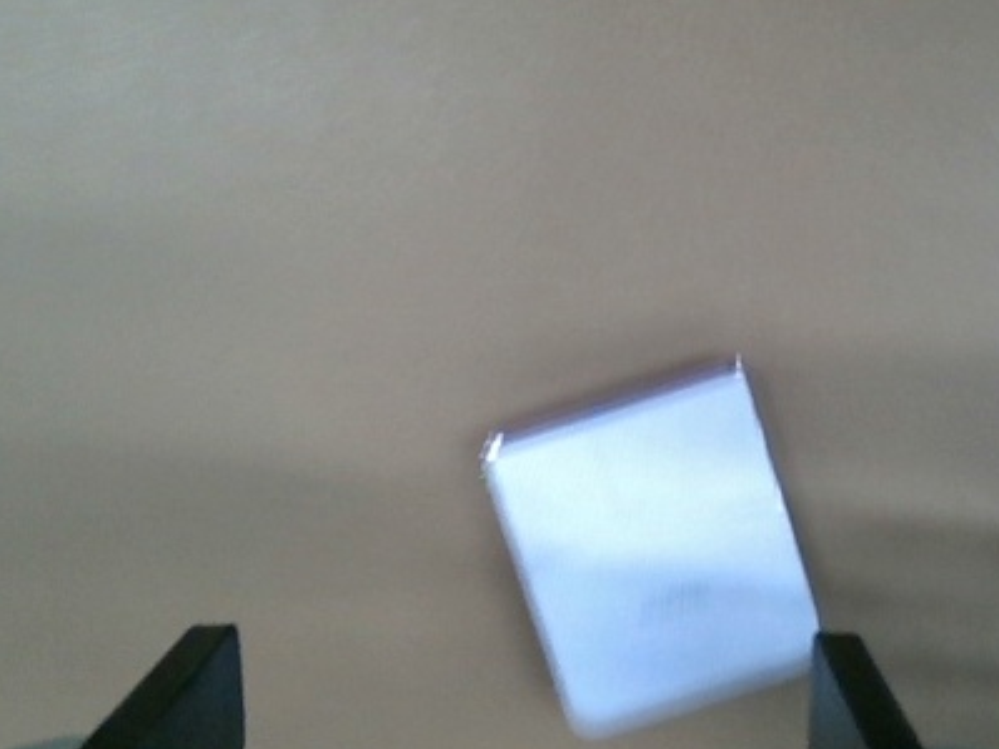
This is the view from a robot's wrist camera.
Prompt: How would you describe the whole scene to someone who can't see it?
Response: The view is a slightly blurry look at a plain brownish-grey surface with soft bands of light and shadow. A tilted, shiny, pale blue-white squarish item sits right of centre in the lower half. Two dark gripper fingertips come in from the bottom, one on the left and one on the right, with the right one next to the item's corner.

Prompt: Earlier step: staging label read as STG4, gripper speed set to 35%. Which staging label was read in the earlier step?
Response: STG4

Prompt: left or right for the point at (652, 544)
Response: right

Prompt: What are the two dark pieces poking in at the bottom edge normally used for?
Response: Gripping and holding objects

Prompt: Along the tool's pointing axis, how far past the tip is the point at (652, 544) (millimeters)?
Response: 104 mm

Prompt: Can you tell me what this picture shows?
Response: A pale bluish-white, squarish flat object lies on a plain brownish-grey surface, with two dark gripper fingers at the bottom edge.

